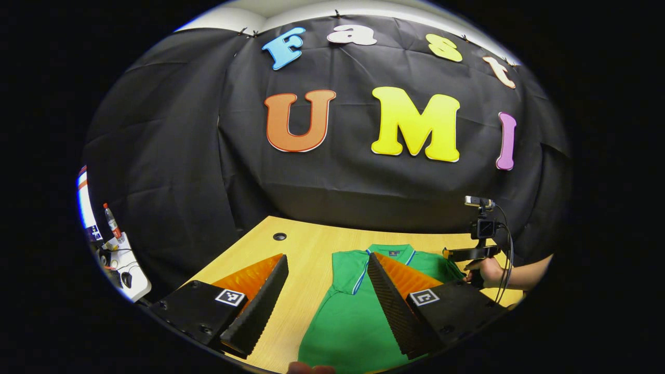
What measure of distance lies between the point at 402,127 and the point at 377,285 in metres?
0.549

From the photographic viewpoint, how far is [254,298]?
0.069 metres

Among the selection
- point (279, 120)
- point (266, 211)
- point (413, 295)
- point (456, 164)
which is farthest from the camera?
point (266, 211)

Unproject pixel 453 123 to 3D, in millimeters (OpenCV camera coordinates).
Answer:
(444, -280, 443)

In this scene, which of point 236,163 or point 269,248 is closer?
point 269,248

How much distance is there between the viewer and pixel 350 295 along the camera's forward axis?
0.311 m

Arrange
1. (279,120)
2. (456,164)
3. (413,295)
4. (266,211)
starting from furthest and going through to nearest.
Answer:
1. (266,211)
2. (279,120)
3. (456,164)
4. (413,295)

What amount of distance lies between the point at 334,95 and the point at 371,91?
135 millimetres

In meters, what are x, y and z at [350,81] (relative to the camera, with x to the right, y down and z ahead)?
(0.069, -0.457, 0.487)

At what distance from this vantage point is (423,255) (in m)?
0.452

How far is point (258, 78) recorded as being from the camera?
53.5 cm

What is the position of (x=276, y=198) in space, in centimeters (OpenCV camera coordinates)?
(-23.7, 3.7, 68.0)

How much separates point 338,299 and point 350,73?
2.633 feet

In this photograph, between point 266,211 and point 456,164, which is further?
point 266,211

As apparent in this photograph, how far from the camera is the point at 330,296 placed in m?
0.311

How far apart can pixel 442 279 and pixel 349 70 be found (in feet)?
2.783

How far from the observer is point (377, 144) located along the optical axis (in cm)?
53.5

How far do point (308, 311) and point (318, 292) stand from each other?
0.222ft

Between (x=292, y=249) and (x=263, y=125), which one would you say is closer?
(x=292, y=249)

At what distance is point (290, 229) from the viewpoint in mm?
628

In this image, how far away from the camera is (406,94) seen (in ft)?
1.485

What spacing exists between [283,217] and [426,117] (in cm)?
75.1

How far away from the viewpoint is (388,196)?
1.904 ft
